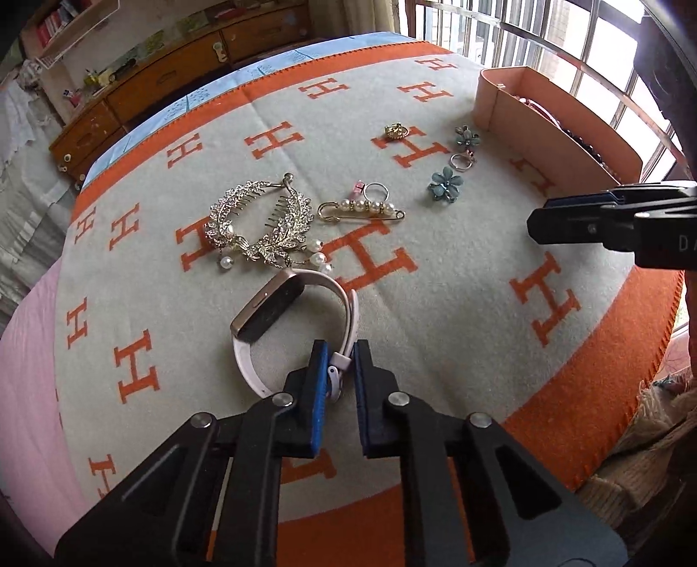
the spot at <326, 44> minus the spot at <199, 163> depth (cm): 14.3
the spot at <485, 179> camera distance (cm): 17.0
the spot at <547, 272>–the spot at <485, 179> distance (cm): 8.2
